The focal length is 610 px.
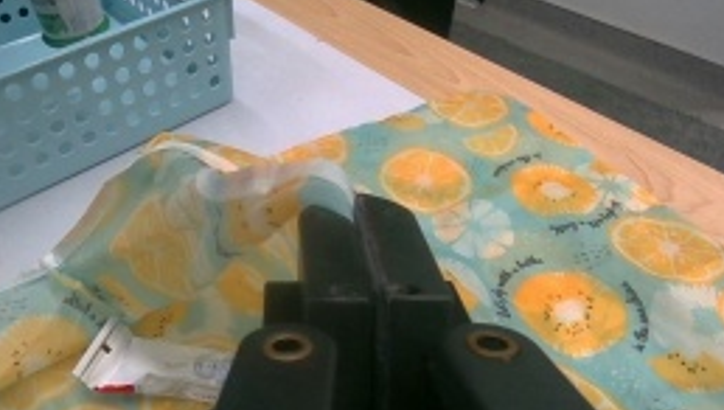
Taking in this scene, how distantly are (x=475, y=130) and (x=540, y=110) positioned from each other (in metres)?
0.079

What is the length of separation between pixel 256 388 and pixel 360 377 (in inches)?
0.85

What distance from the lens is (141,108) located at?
14.09 inches

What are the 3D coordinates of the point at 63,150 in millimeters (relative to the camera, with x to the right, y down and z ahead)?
(-172, -32, 335)

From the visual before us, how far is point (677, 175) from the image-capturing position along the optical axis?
394mm

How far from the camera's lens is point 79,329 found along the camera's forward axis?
0.828 ft

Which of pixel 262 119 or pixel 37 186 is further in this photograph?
pixel 262 119

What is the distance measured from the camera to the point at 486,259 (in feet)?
1.016

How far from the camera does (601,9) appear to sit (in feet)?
5.522

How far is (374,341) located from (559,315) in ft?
0.731

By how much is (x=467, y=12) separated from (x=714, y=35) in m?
0.642

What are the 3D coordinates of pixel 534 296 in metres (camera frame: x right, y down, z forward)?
(0.079, 0.043, 0.293)

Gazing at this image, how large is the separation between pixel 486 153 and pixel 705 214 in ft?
0.419

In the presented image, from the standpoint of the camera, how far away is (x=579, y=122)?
43.0 centimetres

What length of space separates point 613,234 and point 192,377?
0.212 meters

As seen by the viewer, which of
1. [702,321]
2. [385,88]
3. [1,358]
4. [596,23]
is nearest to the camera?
[1,358]

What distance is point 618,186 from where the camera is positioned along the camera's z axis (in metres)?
0.347

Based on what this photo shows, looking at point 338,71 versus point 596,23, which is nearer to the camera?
point 338,71

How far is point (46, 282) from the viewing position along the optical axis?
249 mm

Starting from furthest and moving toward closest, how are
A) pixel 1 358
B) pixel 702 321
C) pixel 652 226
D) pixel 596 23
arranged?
pixel 596 23 > pixel 652 226 > pixel 702 321 > pixel 1 358

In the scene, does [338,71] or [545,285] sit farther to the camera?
[338,71]

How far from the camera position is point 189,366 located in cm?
24.3

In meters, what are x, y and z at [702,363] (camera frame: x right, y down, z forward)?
(0.139, 0.065, 0.265)
